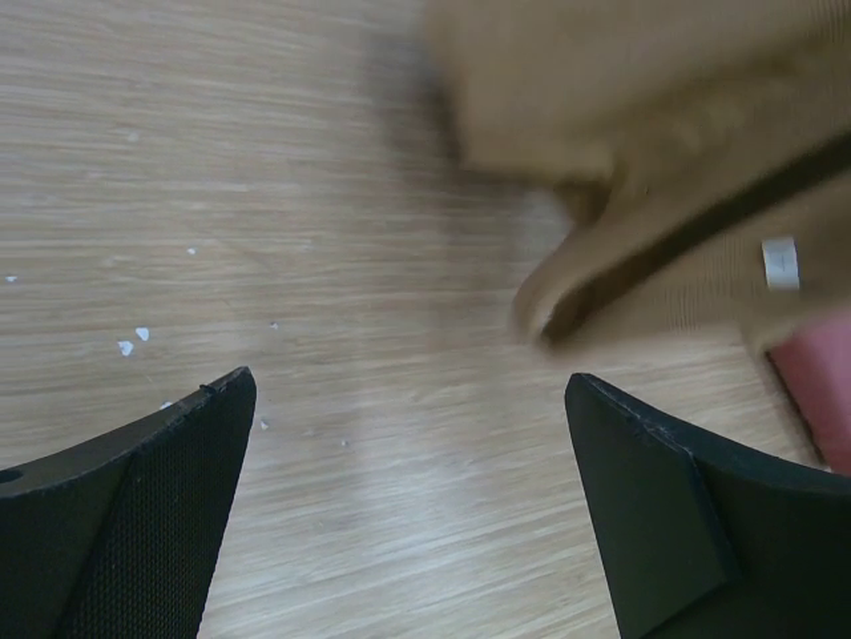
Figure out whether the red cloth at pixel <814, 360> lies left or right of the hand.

right

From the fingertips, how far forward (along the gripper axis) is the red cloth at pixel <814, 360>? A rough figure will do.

17 centimetres

